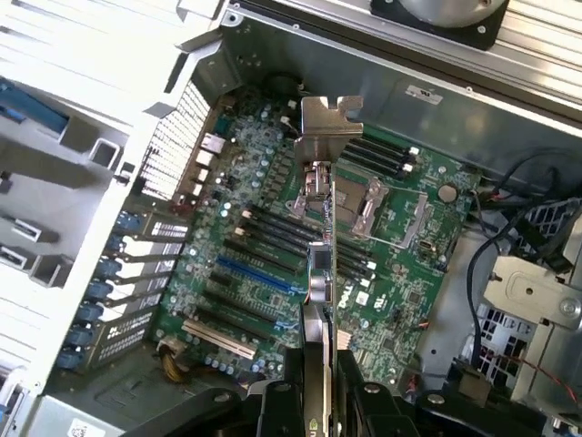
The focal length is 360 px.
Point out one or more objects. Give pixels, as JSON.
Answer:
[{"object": "gpu", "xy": [320, 274]}]

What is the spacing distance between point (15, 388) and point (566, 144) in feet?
1.551

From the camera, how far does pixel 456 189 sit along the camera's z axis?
0.393 metres

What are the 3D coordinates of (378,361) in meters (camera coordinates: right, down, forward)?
(0.096, 0.150, 0.385)

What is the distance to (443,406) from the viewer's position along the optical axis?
3.78 inches

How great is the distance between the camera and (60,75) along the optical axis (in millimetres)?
470

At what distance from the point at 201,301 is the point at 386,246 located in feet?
0.717

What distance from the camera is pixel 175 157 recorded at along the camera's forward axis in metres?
0.354

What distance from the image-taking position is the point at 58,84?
47.0 cm

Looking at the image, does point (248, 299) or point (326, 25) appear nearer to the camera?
point (326, 25)

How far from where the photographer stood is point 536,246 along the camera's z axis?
13.14 inches

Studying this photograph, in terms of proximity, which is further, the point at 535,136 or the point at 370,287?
the point at 370,287

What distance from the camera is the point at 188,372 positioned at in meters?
0.364

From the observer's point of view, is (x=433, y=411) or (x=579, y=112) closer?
(x=433, y=411)

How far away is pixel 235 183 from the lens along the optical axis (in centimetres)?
41.6

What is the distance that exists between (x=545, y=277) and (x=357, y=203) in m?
0.187

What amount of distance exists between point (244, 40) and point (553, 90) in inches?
14.38

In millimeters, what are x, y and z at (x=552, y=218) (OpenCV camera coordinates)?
(256, -4, 346)
